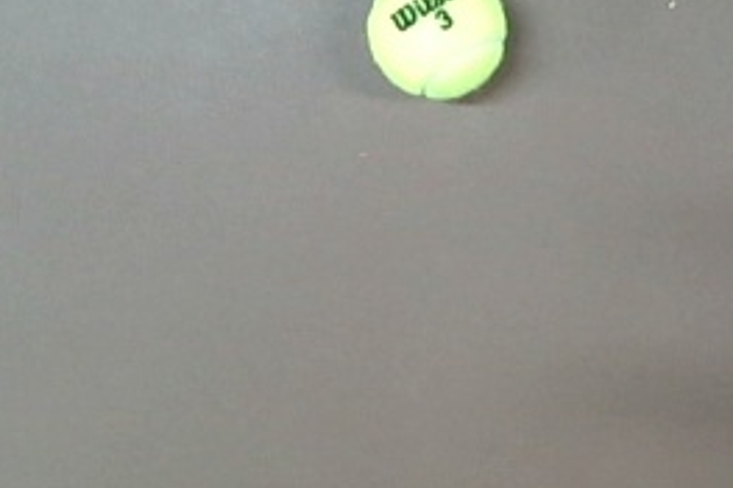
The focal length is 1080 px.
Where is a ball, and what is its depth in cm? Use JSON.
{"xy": [438, 26], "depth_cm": 51.5}
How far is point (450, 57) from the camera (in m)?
0.521
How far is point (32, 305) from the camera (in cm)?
60.9
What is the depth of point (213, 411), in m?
0.619
